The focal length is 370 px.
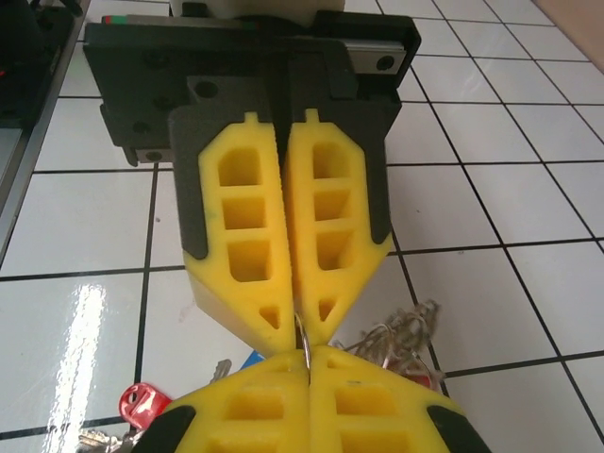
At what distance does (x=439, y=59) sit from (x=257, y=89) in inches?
18.98

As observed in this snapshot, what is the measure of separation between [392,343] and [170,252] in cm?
17.6

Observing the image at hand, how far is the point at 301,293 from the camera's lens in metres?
0.095

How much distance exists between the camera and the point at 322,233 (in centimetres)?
9.6

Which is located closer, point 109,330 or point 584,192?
point 109,330

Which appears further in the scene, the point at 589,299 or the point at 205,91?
the point at 589,299

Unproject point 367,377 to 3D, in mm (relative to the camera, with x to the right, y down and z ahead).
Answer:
(13, 29, 73)

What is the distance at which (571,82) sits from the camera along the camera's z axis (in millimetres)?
509

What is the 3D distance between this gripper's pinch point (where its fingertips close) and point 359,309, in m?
0.191

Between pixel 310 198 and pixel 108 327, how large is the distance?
0.700ft

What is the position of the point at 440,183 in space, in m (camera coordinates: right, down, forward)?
(0.136, -0.046, 0.365)

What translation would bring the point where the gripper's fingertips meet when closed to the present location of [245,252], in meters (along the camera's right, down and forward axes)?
(-0.016, -0.029, 0.000)

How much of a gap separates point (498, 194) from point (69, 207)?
387mm

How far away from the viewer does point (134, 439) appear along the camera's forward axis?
21.3 cm

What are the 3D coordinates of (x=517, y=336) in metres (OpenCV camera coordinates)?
(0.165, 0.081, 0.282)

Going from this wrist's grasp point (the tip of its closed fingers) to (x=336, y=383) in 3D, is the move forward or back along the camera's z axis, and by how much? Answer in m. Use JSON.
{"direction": "back", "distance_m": 0.022}

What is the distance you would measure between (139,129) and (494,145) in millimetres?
398

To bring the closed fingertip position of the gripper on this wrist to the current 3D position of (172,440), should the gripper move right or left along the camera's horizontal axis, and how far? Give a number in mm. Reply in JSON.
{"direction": "left", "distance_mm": 22}

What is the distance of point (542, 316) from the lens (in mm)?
295

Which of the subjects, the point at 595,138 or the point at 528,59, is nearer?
the point at 595,138

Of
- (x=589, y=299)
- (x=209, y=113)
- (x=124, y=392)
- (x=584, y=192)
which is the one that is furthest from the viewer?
(x=584, y=192)

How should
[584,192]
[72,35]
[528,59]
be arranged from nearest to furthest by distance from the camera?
[584,192] → [72,35] → [528,59]

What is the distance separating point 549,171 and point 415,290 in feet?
0.767

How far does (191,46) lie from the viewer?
9.7 centimetres

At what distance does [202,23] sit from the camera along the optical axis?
10.3 centimetres

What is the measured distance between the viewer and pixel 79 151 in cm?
32.8

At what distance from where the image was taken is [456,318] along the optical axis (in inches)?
11.20
